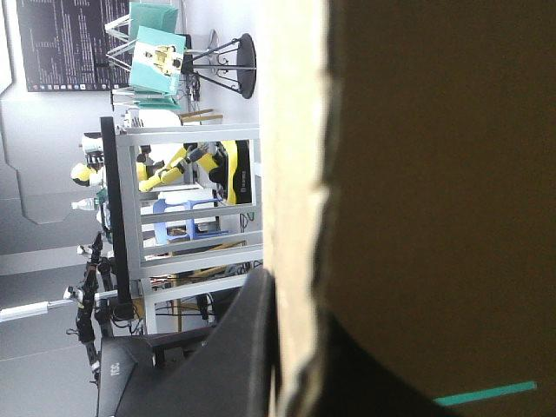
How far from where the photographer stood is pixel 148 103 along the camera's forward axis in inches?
135.49

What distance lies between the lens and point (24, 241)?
4.950m

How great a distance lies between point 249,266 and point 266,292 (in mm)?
2294

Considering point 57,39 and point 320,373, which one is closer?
point 320,373

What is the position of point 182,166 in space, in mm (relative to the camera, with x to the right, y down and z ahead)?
(-732, -164, 3401)

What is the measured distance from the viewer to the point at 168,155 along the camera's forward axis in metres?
3.434

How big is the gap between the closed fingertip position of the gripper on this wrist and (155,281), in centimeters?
203.2

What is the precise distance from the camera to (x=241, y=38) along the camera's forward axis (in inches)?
137.65

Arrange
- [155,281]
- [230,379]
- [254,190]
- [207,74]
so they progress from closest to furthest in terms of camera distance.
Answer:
[230,379] → [155,281] → [254,190] → [207,74]

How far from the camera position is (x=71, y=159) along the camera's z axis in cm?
500.6

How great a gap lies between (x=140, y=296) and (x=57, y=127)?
379.9 centimetres

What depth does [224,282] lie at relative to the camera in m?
2.045

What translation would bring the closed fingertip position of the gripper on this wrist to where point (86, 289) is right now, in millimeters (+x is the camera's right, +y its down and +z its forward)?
(-791, 400, 1698)

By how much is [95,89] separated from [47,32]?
77.8 cm

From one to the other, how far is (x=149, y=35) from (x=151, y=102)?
509 mm

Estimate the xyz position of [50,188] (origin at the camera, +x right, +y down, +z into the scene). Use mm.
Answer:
(-2556, 12, 4957)

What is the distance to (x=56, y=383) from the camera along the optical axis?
3.389 metres

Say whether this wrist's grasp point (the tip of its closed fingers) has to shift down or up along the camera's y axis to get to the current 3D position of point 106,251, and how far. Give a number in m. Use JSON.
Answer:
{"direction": "down", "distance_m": 0.310}

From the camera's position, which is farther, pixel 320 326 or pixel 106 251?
pixel 106 251

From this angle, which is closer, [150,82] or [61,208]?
[150,82]

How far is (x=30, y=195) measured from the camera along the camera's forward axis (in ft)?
16.107

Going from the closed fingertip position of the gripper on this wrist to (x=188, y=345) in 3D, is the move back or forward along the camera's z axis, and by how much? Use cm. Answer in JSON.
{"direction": "forward", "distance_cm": 140.2}

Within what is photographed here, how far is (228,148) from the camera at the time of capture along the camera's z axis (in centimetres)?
343.3

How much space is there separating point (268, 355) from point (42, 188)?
552.2 centimetres

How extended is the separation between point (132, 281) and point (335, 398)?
6.328 feet

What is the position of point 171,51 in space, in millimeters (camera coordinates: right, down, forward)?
(-790, -1042, 3317)

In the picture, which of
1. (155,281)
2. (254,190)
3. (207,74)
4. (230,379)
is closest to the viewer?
(230,379)
